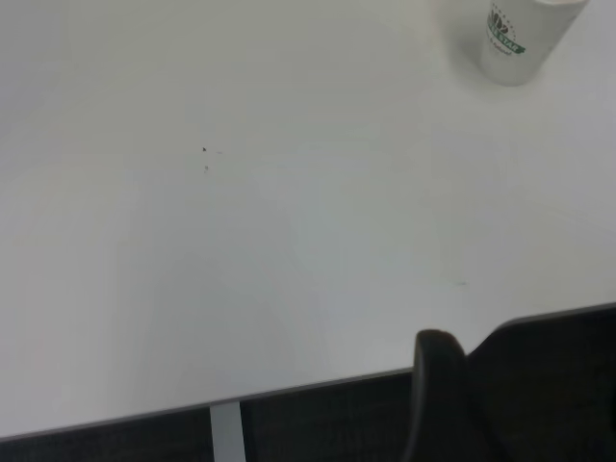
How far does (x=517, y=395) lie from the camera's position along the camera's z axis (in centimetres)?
135.4

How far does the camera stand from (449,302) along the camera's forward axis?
501 mm

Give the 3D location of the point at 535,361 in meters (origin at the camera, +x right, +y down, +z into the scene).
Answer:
(0.516, 0.288, 1.387)

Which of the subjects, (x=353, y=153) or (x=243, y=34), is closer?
(x=353, y=153)

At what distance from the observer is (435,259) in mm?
518

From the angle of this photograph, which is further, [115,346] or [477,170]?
[477,170]

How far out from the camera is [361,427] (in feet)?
4.32

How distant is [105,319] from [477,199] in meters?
0.34

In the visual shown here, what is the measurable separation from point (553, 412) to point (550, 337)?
174 millimetres

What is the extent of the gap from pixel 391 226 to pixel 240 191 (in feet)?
0.47

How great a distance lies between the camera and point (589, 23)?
63.4 cm

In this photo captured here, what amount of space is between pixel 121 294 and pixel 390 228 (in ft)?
0.79

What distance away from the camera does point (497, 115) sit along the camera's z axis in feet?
1.92

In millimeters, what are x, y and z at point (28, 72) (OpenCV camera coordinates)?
(-293, -170, 611)

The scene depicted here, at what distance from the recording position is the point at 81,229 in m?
0.53

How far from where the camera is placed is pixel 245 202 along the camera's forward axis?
0.54 metres

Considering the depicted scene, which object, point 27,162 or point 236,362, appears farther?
point 27,162

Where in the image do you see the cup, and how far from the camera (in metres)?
(520, 38), 0.536 metres
